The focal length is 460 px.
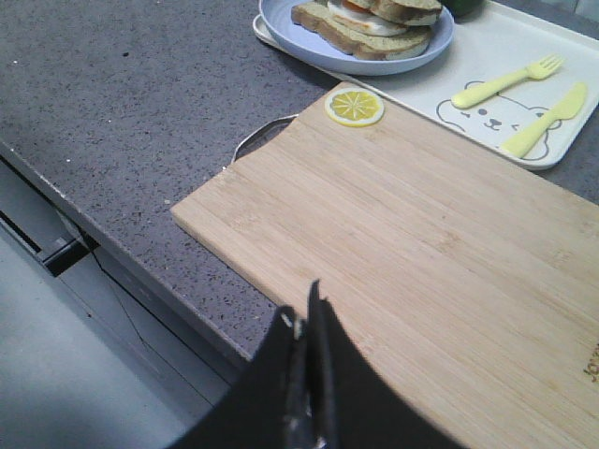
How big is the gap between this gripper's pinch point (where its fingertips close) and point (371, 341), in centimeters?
20.1

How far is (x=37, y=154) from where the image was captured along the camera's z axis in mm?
428

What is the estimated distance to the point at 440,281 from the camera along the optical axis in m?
0.34

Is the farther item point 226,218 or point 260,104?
point 260,104

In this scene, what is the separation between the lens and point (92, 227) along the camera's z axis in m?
0.39

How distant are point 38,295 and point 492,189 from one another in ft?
3.97

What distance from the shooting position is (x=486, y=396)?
0.934 ft

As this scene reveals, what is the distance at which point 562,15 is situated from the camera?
24.61 inches

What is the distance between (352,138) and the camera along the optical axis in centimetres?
42.8

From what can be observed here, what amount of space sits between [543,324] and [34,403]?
1.12m

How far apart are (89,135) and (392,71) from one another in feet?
1.02

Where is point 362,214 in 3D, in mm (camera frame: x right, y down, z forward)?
(53, 1, 372)

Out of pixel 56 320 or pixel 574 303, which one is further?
pixel 56 320

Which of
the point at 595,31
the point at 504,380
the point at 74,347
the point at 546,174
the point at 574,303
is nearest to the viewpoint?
the point at 504,380

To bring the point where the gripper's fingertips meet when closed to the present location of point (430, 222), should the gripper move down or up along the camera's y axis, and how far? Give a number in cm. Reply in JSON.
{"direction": "up", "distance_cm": 2.5}

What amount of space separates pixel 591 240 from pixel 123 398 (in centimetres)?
102.9

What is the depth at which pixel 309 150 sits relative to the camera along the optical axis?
1.369 ft

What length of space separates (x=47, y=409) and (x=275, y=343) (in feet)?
3.89

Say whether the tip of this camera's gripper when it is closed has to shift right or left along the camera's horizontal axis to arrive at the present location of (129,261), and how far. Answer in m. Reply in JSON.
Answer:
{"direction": "left", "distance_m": 0.135}

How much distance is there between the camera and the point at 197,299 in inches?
13.23

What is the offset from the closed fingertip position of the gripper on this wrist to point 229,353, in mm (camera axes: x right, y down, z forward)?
(-50, 67, 210)

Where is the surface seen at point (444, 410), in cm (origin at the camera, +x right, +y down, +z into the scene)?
(8.9, 11.8, 27.9)

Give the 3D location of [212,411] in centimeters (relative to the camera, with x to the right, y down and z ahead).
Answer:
(-1.3, 3.0, 7.1)

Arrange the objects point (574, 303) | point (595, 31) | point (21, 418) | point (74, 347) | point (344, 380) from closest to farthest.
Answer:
point (344, 380) → point (574, 303) → point (595, 31) → point (21, 418) → point (74, 347)

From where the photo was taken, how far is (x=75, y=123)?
45.6 cm

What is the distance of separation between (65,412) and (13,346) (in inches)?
9.12

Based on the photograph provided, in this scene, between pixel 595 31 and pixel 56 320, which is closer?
pixel 595 31
